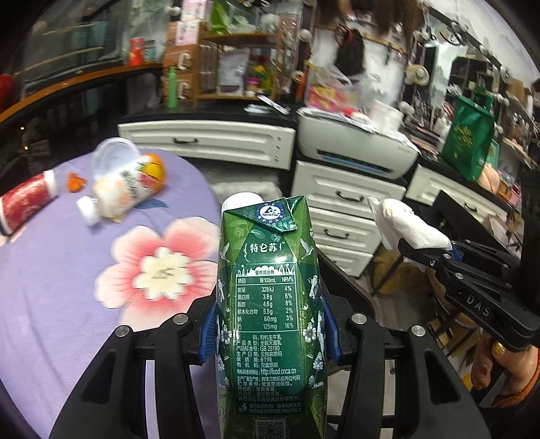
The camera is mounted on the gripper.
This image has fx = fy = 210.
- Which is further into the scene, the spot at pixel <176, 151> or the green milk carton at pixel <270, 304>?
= spot at pixel <176, 151>
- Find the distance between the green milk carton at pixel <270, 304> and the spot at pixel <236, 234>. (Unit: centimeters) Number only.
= 3.7
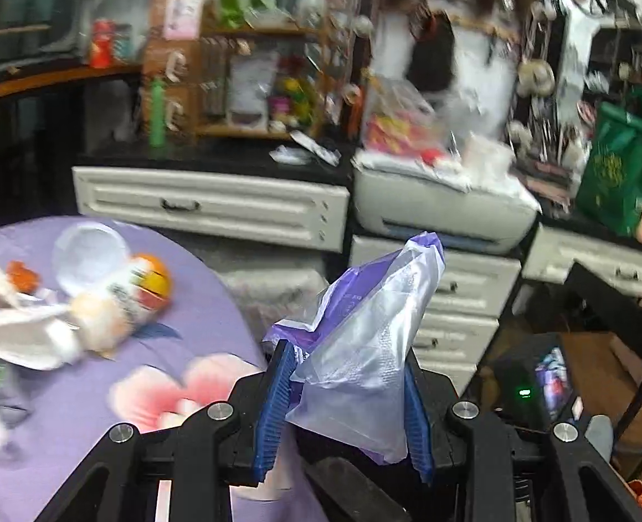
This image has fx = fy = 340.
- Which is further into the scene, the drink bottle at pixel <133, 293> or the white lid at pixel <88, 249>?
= white lid
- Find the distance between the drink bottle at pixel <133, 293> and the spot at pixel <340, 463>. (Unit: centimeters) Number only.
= 56.8
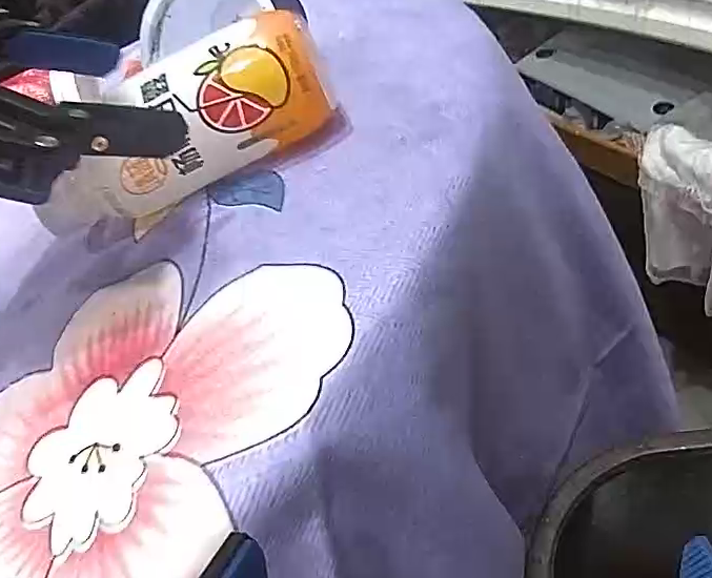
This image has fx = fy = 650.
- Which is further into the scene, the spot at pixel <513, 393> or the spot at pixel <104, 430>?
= spot at pixel <513, 393>
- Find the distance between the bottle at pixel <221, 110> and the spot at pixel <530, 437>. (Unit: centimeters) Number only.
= 20.4
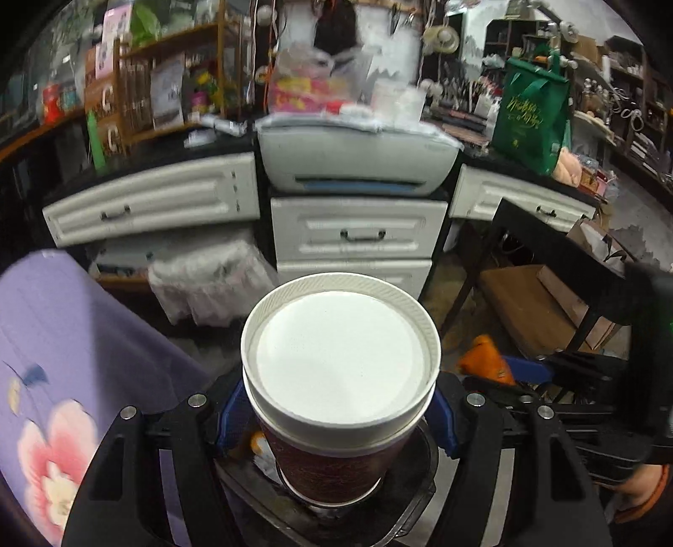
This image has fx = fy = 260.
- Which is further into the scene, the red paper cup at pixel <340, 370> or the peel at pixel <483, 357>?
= peel
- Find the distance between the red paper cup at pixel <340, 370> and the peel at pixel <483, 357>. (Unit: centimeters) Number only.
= 12.1
